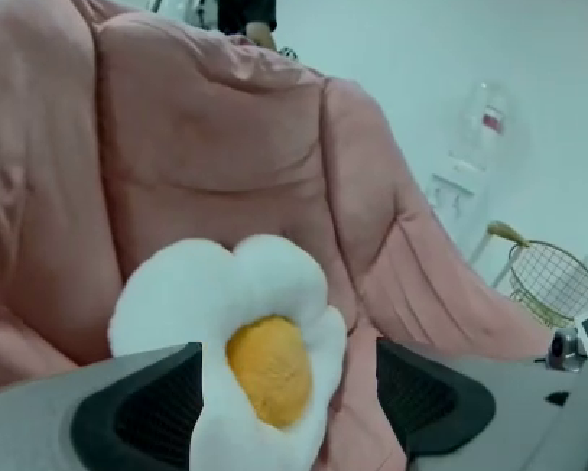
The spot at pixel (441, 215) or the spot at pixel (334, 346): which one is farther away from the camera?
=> the spot at pixel (441, 215)
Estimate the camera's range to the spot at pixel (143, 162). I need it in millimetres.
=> about 190 millimeters
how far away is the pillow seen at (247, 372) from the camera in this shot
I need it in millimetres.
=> about 173 millimeters
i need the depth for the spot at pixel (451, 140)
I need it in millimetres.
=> about 985 millimeters
